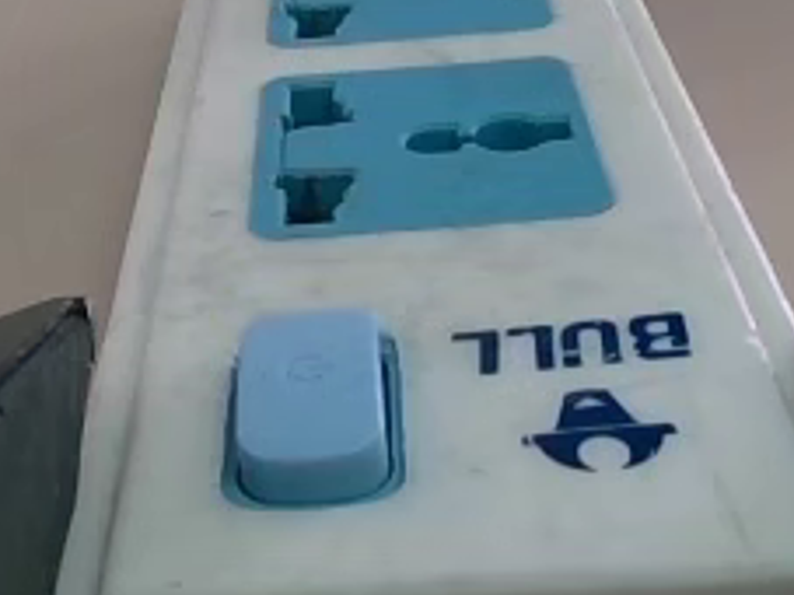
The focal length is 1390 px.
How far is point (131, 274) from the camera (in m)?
0.12
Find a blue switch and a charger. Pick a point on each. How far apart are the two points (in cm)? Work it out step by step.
Blue switch: at (309, 407), depth: about 9.8 cm
Charger: at (480, 582), depth: about 8.7 cm
Offset in the image plane: about 1.5 cm
Depth offset = 9.8 - 8.7 = 1.1 cm
Straight-line distance = sqrt(offset in the image plane^2 + depth offset^2) = sqrt(1.5^2 + 1.1^2) = 1.9 cm
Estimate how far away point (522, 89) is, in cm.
14.8
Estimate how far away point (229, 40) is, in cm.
16.8
